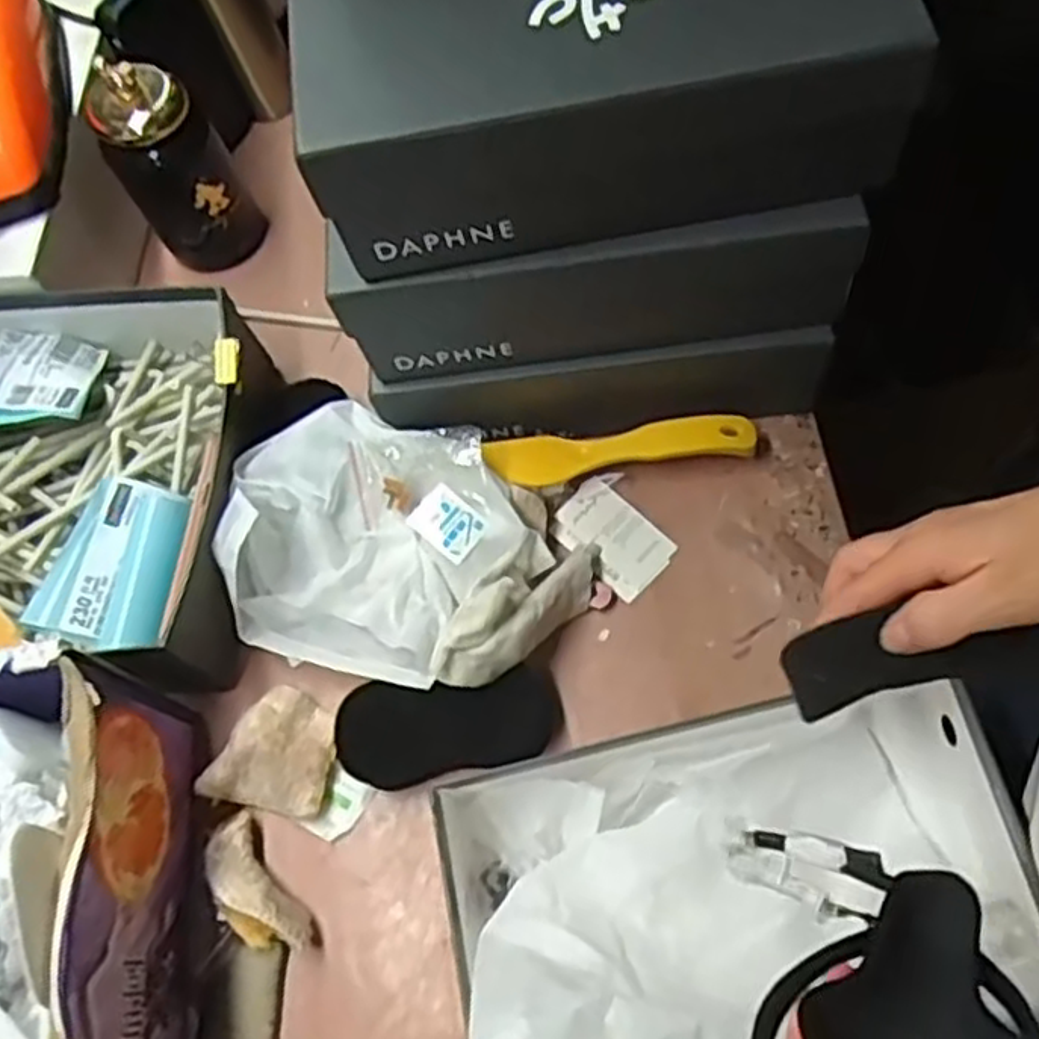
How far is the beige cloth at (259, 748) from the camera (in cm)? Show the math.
Opposite edges: (295, 687), (255, 812)
Real span ≈ 8.1 cm
Span in the image = √((295 - 255)² + (812 - 687)²) = 131 px
Focal length ≈ 950 px
Depth = focal length × real span / span in the image = 950 × 8.1 / 131 = 58.7 cm
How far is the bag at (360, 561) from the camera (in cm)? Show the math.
Opposite edges: (232, 479), (542, 568)
Real span ≈ 20.5 cm
Span in the image = √((542 - 232)² + (568 - 479)²) = 323 px
Depth = focal length × real span / span in the image = 950 × 20.5 / 323 = 60.3 cm
